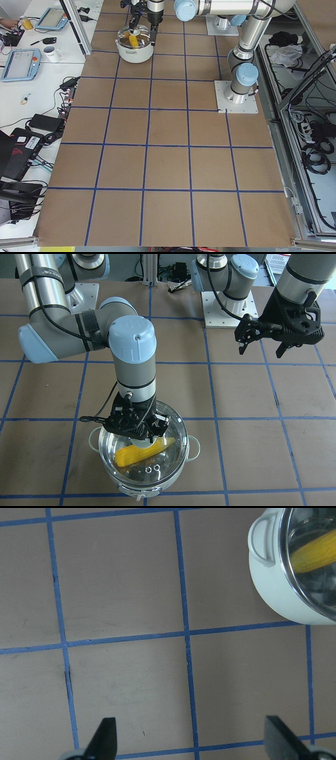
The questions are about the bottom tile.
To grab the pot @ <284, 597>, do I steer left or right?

Right.

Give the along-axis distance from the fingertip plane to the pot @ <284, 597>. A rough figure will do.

Around 222 millimeters.

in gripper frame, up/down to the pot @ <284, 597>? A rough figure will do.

Up by 91 millimeters.

